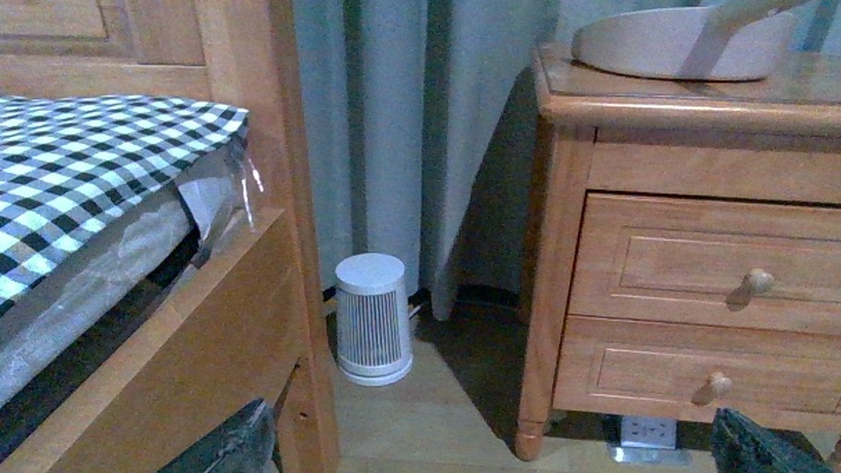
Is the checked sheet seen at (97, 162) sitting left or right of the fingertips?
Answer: Left
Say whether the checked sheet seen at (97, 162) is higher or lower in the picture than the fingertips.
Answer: Higher
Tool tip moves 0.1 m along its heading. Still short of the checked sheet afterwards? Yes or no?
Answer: Yes
